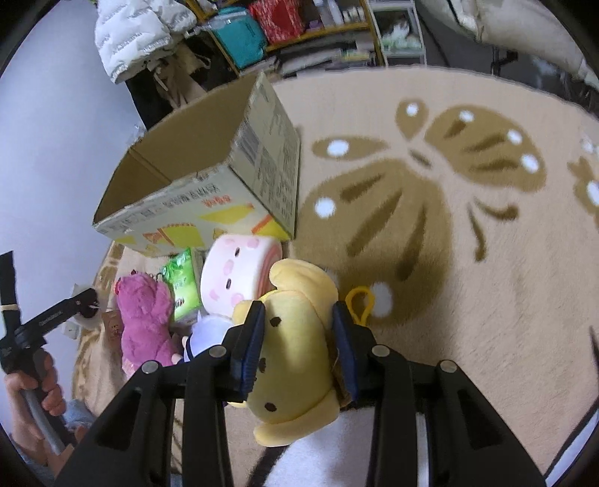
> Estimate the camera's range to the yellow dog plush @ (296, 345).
Estimated at 10.3 cm.
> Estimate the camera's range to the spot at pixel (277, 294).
Estimated at 12.2 cm.
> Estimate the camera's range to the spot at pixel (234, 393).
Estimated at 6.1 cm.
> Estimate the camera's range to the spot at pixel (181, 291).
Estimated at 21.2 cm.
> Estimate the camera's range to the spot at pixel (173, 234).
Estimated at 21.7 cm.
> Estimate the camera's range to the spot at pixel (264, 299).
Estimated at 12.4 cm.
